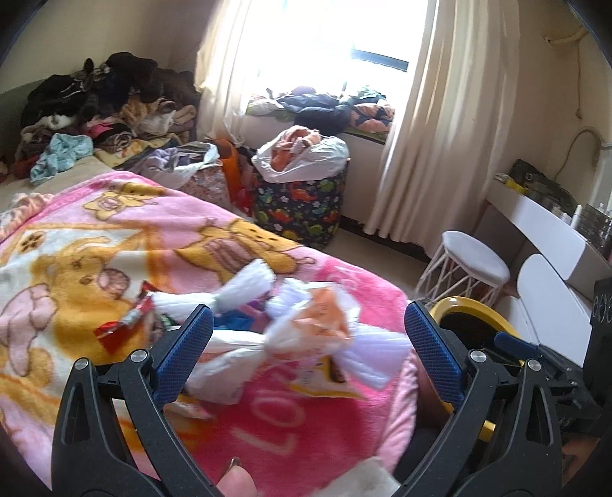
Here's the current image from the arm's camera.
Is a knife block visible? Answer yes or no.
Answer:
no
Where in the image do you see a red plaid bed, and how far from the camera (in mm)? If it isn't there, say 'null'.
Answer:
null
